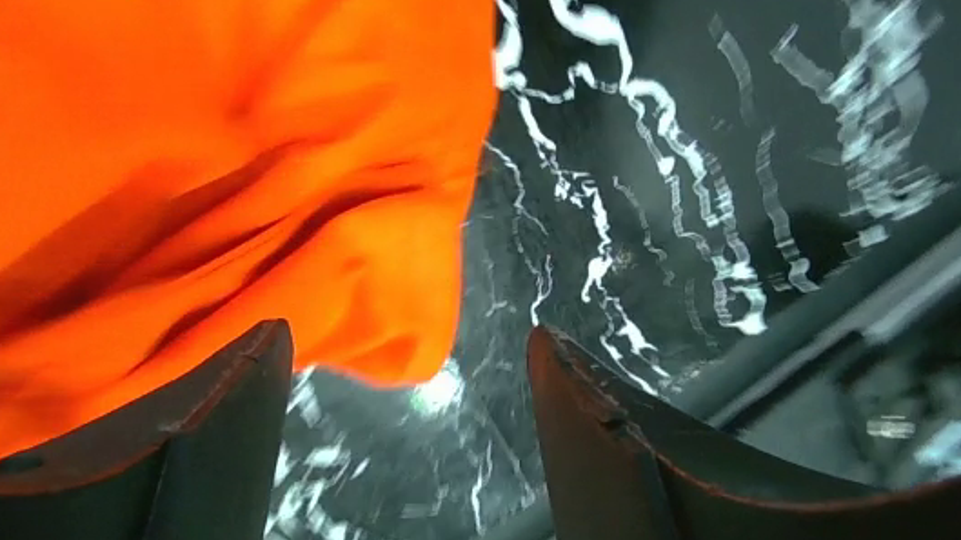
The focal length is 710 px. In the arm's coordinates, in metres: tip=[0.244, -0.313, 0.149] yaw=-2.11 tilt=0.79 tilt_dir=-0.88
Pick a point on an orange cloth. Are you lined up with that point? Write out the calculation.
Orange cloth: pixel (164, 62)
Where the gripper would land if lowered straight down: (322, 277)
Error right in the picture: about -0.048 m
Error up in the picture: about 0.069 m
Picture right, in the arm's axes = (cos(yaw), sin(yaw)) = (cos(-2.11), sin(-2.11)) = (-0.513, -0.858)
Picture up, in the arm's axes = (-sin(yaw), cos(yaw)) = (0.858, -0.513)
Move = error right * picture right + error up * picture up = -0.048 * (-0.513, -0.858) + 0.069 * (0.858, -0.513) = (0.084, 0.006) m
New position = tip + move = (0.244, -0.313) + (0.084, 0.006) = (0.328, -0.307) m
Distance to move = sqrt(0.084^2 + 0.006^2) = 0.084 m
Lined up (within 0.02 m)? 0.084 >= 0.02, so no
